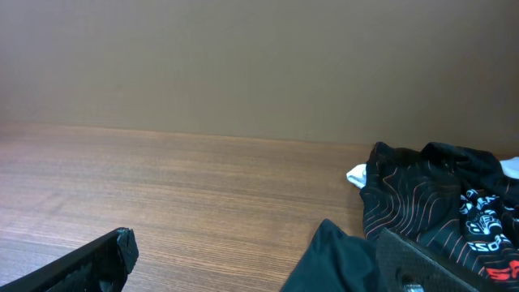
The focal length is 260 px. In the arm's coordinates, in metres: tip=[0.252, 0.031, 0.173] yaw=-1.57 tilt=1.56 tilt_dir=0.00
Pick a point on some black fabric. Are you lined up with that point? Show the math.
Black fabric: at (337, 268)
Where the gripper would land if it went straight down: below the image
Gap right in the image ≈ 0.094 m
Gap up in the image ≈ 0.143 m
Image right, in the arm's axes = (cos(yaw), sin(yaw)) = (cos(-1.57), sin(-1.57)) = (0.001, -1.000)
Image up, in the arm's axes = (-sin(yaw), cos(yaw)) = (1.000, 0.001)
Move = gap right × image right + gap up × image up = 0.094 × (0.001, -1.000) + 0.143 × (1.000, 0.001) = (0.143, -0.094) m
Target = tip + move = (0.252, 0.031) + (0.143, -0.094) = (0.395, -0.063) m
Length of the move = √(0.143² + (-0.094)²) = 0.171 m
Lined up (within 0.02 m)? 0.171 ≥ 0.02, so no
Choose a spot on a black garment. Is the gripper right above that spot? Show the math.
Black garment: at (440, 195)
Where the gripper would land if it went straight down: below the image
Gap right in the image ≈ 0.247 m
Gap up in the image ≈ 0.219 m
Image right, in the arm's axes = (cos(yaw), sin(yaw)) = (cos(-1.57), sin(-1.57)) = (0.001, -1.000)
Image up, in the arm's axes = (-sin(yaw), cos(yaw)) = (1.000, 0.001)
Move = gap right × image right + gap up × image up = 0.247 × (0.001, -1.000) + 0.219 × (1.000, 0.001) = (0.219, -0.247) m
Target = tip + move = (0.252, 0.031) + (0.219, -0.247) = (0.471, -0.216) m
Length of the move = √(0.219² + (-0.247)²) = 0.330 m
Lined up (within 0.02 m)? 0.330 ≥ 0.02, so no
